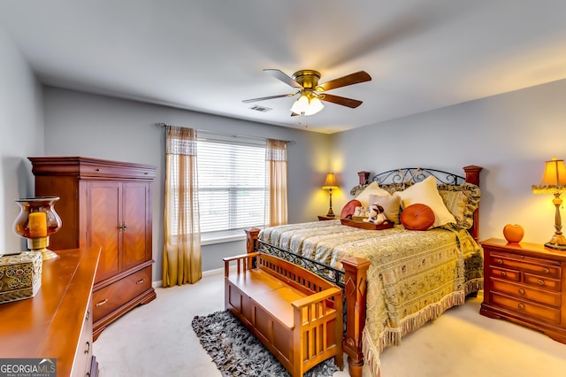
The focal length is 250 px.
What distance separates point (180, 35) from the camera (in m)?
1.88

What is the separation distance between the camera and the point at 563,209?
2.66 m

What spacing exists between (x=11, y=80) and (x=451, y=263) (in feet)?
14.1

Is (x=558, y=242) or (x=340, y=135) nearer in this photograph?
(x=558, y=242)

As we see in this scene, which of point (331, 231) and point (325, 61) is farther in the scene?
point (331, 231)

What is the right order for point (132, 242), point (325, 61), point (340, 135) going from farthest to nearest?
point (340, 135)
point (132, 242)
point (325, 61)

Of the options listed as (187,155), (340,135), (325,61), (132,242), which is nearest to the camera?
(325,61)

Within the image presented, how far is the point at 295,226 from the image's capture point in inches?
123

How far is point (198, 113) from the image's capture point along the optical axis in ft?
12.4

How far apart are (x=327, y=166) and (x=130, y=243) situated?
388cm

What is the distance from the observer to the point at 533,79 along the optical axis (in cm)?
262

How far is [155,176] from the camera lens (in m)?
3.19

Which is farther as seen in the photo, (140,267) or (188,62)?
(140,267)

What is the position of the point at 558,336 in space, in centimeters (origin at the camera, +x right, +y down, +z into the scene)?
(249, 134, 225)

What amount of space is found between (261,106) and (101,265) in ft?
8.72

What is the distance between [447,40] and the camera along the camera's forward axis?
191 centimetres

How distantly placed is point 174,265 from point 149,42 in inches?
108

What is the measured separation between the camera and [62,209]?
7.51 ft

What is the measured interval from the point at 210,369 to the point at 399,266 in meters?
1.76

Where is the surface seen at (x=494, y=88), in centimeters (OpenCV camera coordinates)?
(244, -115, 288)

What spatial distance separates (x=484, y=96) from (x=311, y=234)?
9.20 feet

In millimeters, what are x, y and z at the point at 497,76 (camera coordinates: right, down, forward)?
(2191, -1143, 2545)

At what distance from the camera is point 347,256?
80.6 inches
